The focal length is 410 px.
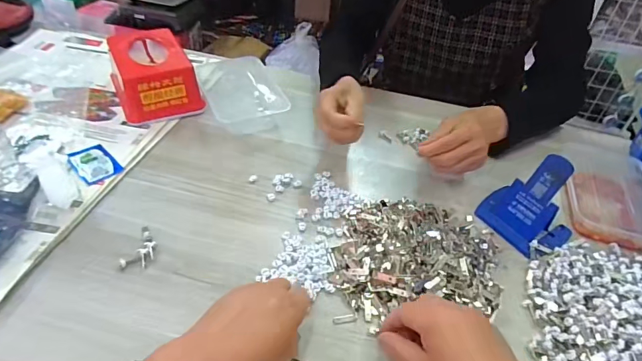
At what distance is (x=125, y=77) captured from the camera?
1.768 ft

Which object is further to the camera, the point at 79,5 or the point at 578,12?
the point at 79,5

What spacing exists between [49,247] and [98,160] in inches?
5.23

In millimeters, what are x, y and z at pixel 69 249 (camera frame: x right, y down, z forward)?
(-258, 71, 428)

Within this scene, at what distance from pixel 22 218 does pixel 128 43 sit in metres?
0.293

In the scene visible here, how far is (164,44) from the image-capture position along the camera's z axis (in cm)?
61.2

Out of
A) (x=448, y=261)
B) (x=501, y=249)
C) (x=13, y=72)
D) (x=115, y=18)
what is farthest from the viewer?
(x=115, y=18)

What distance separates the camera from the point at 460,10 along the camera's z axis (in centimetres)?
68.9

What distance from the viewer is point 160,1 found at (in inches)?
61.19

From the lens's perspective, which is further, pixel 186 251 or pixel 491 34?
pixel 491 34

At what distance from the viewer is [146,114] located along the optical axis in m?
0.571

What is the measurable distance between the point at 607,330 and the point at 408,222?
0.214 m

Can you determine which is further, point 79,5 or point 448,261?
point 79,5

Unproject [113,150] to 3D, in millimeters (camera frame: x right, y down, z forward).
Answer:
(-270, -39, 537)

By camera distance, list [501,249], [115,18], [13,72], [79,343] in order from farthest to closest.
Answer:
[115,18] > [13,72] > [501,249] > [79,343]

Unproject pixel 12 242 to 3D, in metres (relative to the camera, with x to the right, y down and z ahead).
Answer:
(-0.306, 0.061, 0.412)

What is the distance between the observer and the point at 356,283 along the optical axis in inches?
16.88

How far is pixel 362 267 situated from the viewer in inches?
17.21

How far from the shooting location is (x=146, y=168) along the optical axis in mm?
525

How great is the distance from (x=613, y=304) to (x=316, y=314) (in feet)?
0.976

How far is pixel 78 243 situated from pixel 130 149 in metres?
0.152

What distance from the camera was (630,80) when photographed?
5.017ft

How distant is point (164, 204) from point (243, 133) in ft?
0.533
